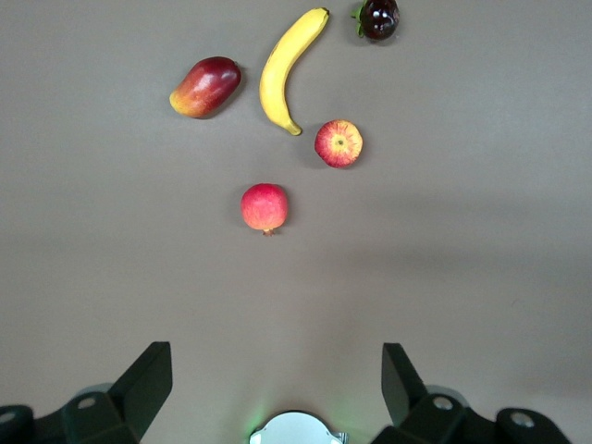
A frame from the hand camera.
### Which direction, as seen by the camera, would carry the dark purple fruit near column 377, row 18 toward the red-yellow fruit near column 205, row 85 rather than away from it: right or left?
Left.

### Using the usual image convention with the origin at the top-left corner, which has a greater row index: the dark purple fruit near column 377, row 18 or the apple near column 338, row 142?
The apple.

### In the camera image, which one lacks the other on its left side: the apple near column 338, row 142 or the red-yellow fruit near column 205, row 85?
The red-yellow fruit.

